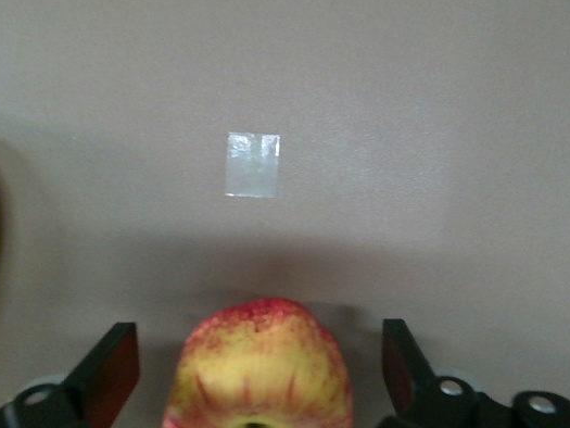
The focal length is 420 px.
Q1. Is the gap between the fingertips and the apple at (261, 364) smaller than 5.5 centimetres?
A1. yes

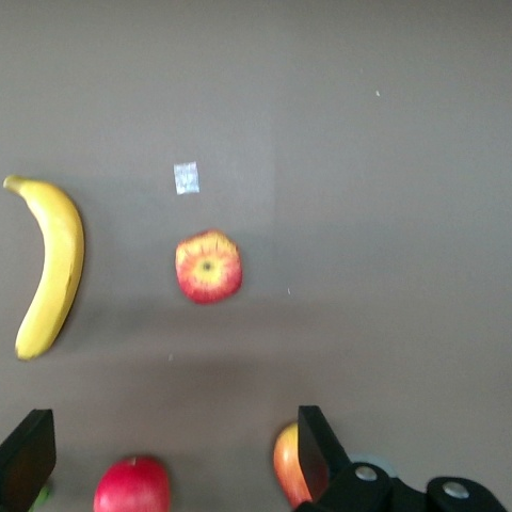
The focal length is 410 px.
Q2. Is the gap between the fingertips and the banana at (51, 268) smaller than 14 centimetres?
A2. no

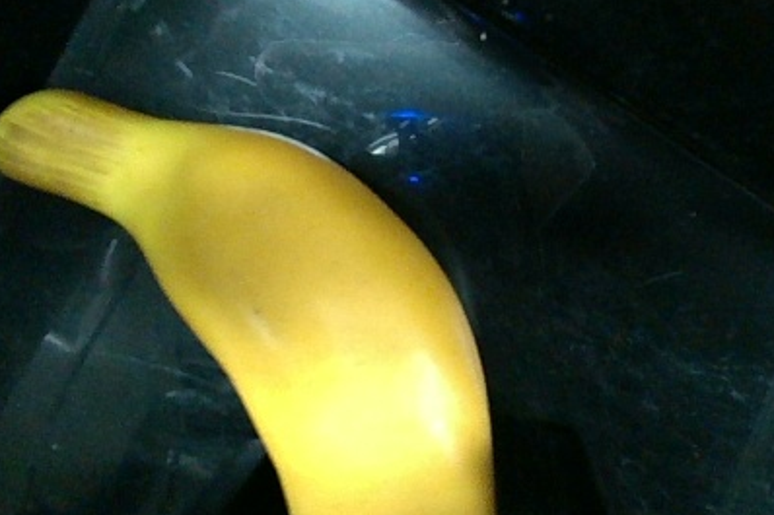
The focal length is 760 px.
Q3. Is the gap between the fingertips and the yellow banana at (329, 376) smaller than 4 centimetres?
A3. no

